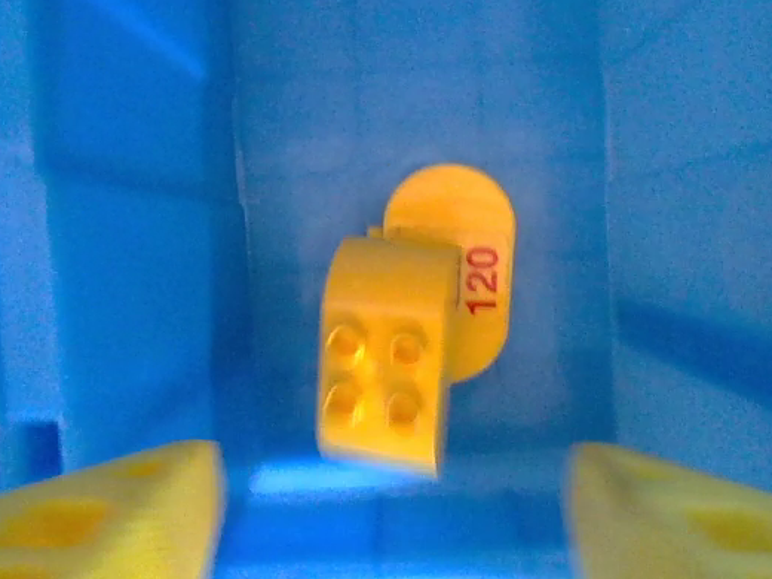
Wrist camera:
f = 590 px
Operator: what depth is the yellow brick at (x=382, y=351) at
Robot: Approx. 14.2 cm.
Operator: what depth is the blue tray at (x=688, y=204) at
Robot: Approx. 14.6 cm.
Operator: Would the tool's pointing direction hit within 3.1 cm of the blue tray at (x=688, y=204)? (Y/N)
Robot: N.
